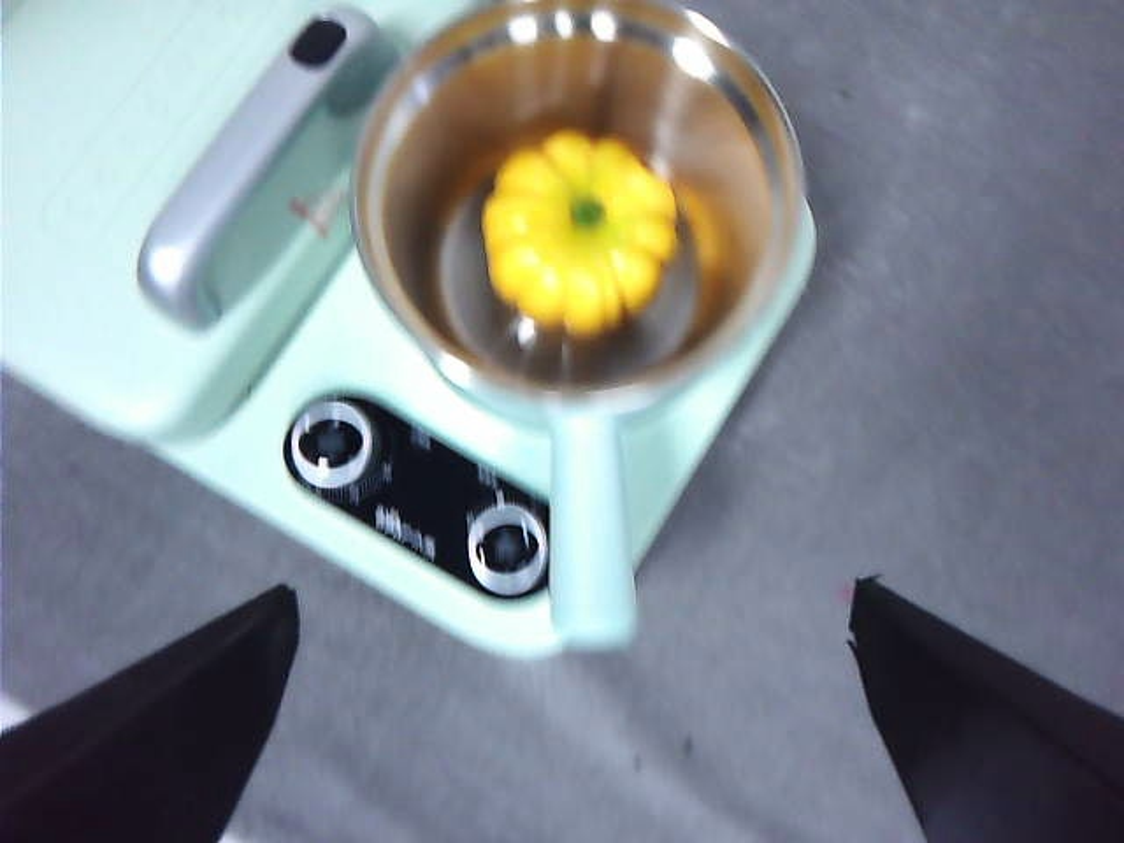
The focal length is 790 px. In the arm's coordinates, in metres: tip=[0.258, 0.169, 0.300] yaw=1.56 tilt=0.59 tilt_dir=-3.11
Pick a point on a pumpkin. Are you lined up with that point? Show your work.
Pumpkin: pixel (580, 230)
Going straight down, the gripper lands at: (586, 599)
Error right in the image ≈ -0.004 m
Error up in the image ≈ 0.140 m
Image right, in the arm's axes = (cos(yaw), sin(yaw)) = (cos(1.56), sin(1.56)) = (0.011, 1.000)
Image up, in the arm's axes = (-sin(yaw), cos(yaw)) = (-1.000, 0.011)
Move = error right * image right + error up * image up = -0.004 * (0.011, 1.000) + 0.140 * (-1.000, 0.011) = (-0.140, -0.002) m
New position = tip + move = (0.258, 0.169) + (-0.140, -0.002) = (0.118, 0.167) m
Length of the move = sqrt((-0.140)^2 + (-0.002)^2) = 0.140 m
Lined up (within 0.02 m)? 0.140 >= 0.02, so no
